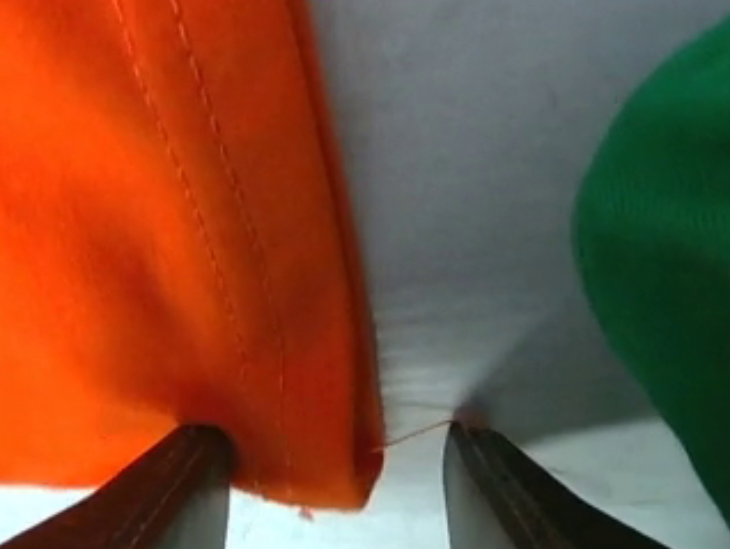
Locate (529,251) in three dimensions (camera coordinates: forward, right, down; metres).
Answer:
(0.123, 0.022, -0.003)

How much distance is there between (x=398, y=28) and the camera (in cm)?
10.3

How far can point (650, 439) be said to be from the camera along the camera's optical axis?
147mm

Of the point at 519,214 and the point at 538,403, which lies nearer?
the point at 519,214

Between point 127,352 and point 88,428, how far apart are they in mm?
22

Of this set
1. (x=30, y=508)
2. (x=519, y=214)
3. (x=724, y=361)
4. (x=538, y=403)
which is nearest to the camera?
(x=724, y=361)

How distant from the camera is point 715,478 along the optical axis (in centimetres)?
9.2

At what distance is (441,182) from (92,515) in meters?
0.06

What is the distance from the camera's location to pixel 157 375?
0.450ft

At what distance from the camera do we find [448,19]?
0.10m

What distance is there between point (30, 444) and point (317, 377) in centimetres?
5.6

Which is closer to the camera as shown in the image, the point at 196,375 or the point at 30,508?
the point at 196,375

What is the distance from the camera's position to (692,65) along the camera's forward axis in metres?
0.10

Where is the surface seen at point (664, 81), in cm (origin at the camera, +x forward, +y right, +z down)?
(10.2, 3.3, -2.1)

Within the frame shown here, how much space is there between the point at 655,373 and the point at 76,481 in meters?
0.11

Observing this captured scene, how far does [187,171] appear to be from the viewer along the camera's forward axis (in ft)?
0.37

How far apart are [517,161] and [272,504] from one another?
0.08m

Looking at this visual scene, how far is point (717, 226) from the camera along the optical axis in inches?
3.49

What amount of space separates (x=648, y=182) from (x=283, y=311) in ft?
0.18

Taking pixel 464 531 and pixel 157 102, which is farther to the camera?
pixel 464 531

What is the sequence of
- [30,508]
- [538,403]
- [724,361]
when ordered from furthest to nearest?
[30,508] → [538,403] → [724,361]

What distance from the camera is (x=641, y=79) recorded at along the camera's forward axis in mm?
106

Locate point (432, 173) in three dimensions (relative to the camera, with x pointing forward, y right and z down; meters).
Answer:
(0.115, 0.008, -0.013)
